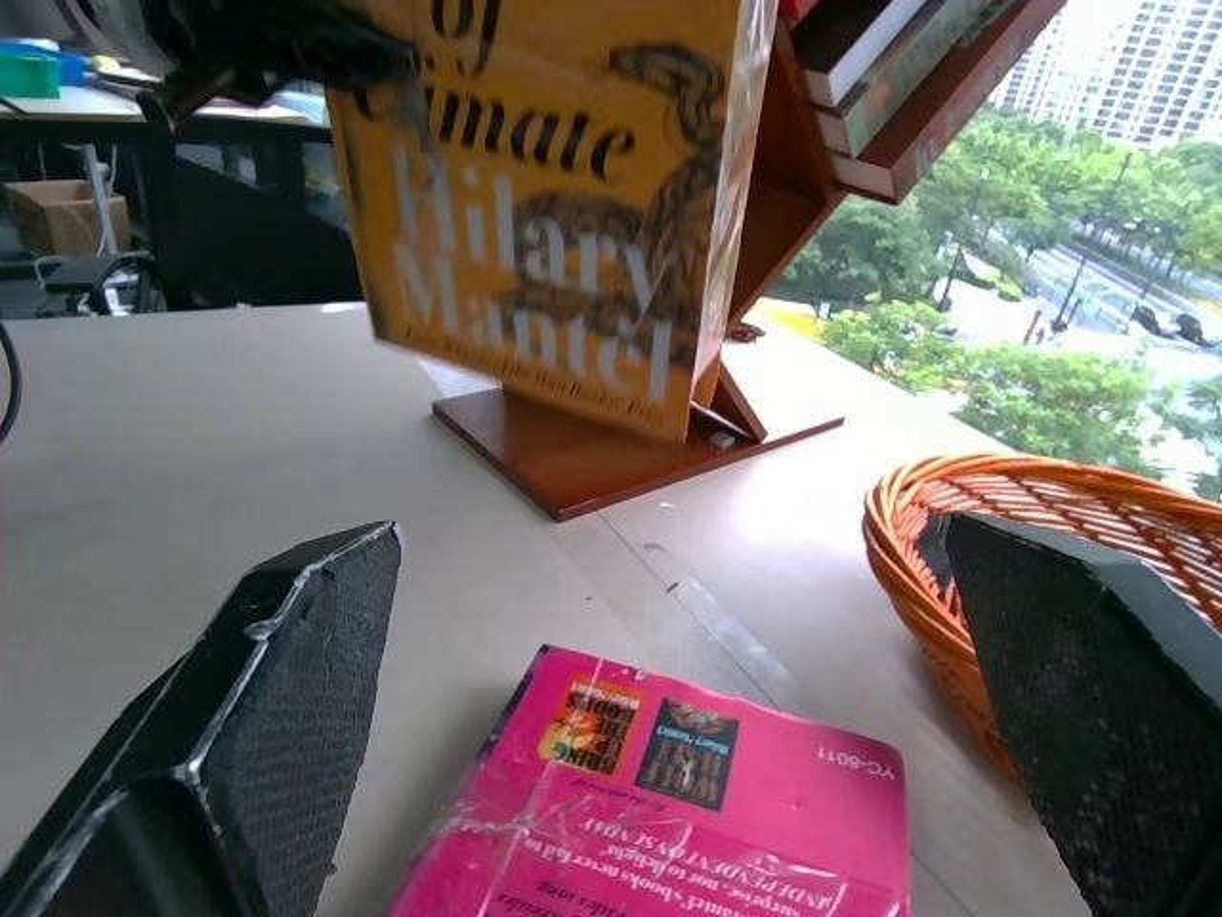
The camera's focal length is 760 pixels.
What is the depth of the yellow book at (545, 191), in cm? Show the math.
True size ≈ 16.1 cm
Edge pixels: (338, 158), (740, 222)
Size in pixels = √((740 - 338)² + (222 - 158)²) = 407 px
Distance from the camera = focal length × true size / size in pixels = 760 × 16.1 / 407 = 30.1 cm
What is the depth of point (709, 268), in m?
0.266
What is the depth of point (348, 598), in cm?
8.6
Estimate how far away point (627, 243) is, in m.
0.270
